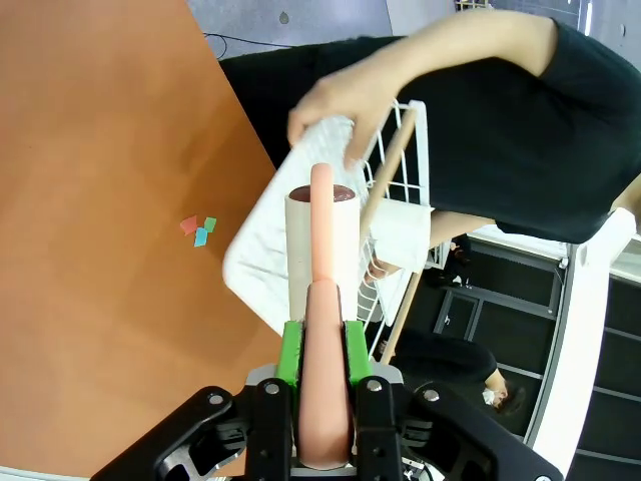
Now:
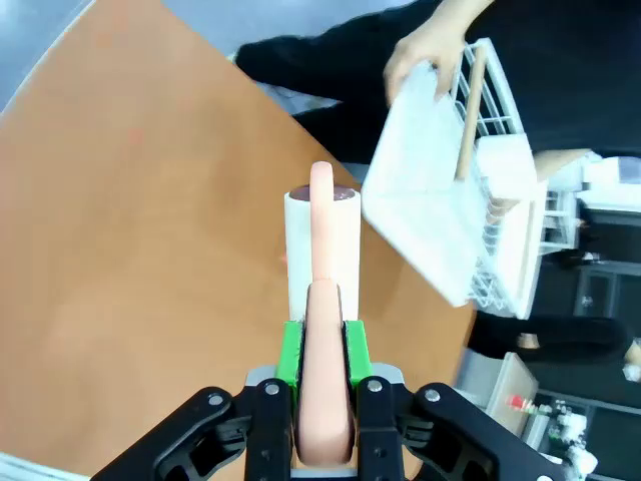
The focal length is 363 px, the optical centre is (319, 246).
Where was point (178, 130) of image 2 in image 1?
[108, 57]
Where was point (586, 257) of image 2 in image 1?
[455, 279]
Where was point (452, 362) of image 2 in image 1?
hidden
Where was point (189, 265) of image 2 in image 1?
[83, 213]
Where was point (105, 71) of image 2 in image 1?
out of view
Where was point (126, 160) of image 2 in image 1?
[44, 76]
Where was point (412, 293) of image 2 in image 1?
hidden
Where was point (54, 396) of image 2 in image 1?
out of view
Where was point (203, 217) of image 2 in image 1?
[109, 162]
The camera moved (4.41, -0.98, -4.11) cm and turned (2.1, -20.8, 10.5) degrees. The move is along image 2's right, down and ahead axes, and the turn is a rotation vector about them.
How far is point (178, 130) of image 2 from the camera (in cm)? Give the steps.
Same point in image 1: (108, 57)
Lens distortion: too large to triangulate
Estimated depth: about 41.3 cm
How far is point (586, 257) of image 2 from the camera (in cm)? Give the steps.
Same point in image 1: (455, 279)
Lens distortion: too large to triangulate
Estimated depth: about 403.2 cm
